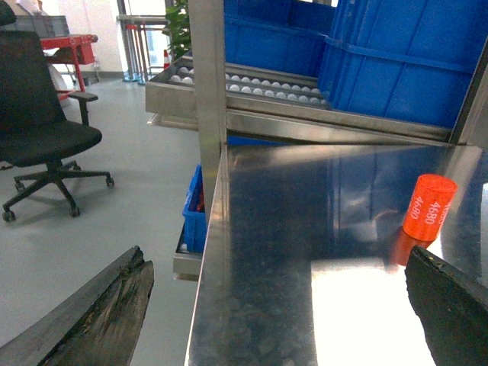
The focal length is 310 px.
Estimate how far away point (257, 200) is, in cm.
52.6
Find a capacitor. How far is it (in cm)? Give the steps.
Location: (428, 208)
Edge pixels: (415, 239), (440, 175)
Apparent span = √((440 − 415)² + (239 − 175)²) = 69 px
Physical span ≈ 9.4 cm
Distance = focal length × physical span ÷ apparent span = 310 × 9.4 ÷ 69 = 42.2 cm
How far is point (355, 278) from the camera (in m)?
0.371
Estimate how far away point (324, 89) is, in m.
0.946
